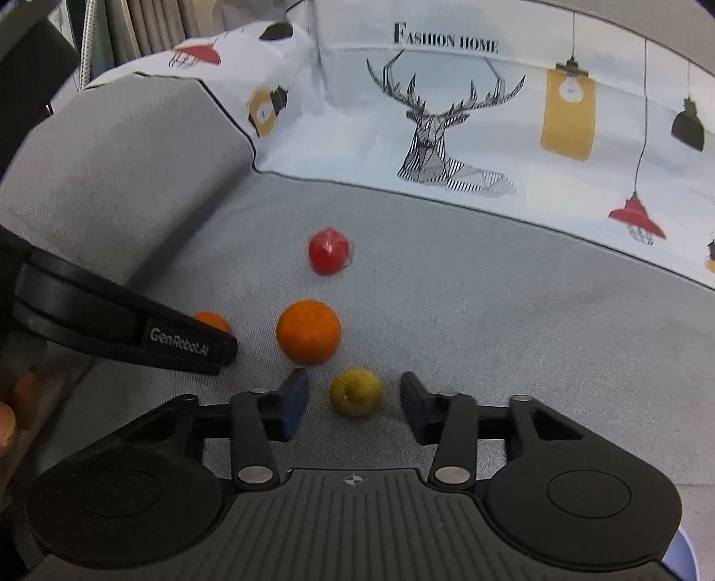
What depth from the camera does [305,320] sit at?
190 millimetres

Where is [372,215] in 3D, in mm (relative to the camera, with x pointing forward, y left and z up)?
(296, -17, 76)

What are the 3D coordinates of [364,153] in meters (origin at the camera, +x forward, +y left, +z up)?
(0.370, -0.012, 0.173)

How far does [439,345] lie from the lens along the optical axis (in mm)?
202

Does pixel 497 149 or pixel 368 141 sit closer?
pixel 497 149

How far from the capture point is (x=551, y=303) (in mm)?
213

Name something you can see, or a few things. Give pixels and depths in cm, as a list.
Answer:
- small yellow-green fruit [356, 392]: 16.8 cm
- red fruit [330, 251]: 23.7 cm

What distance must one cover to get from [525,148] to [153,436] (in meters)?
0.40

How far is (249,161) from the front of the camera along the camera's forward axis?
33.8 cm

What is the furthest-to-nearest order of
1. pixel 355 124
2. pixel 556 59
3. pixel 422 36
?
pixel 355 124
pixel 422 36
pixel 556 59

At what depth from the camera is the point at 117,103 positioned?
209 millimetres

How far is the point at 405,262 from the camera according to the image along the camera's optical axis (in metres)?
0.25

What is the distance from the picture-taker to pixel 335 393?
0.17 meters

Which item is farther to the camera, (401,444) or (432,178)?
(432,178)

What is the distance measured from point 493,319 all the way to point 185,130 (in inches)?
12.00

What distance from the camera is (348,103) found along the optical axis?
393 millimetres

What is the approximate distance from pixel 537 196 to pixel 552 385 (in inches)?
8.41

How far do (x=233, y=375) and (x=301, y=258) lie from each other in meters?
0.11
